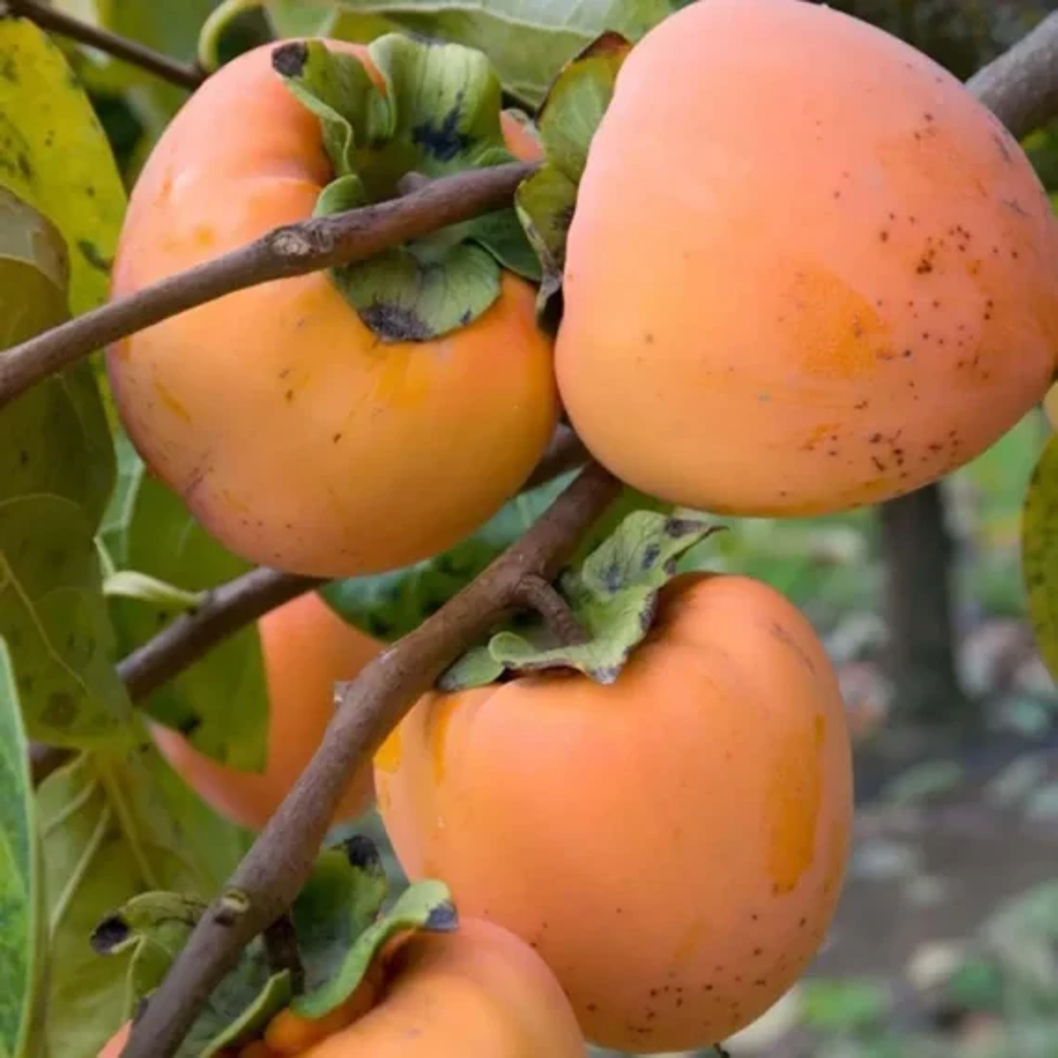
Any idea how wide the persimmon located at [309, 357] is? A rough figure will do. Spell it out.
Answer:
seven centimetres
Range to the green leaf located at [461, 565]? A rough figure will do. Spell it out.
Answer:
forty-seven centimetres
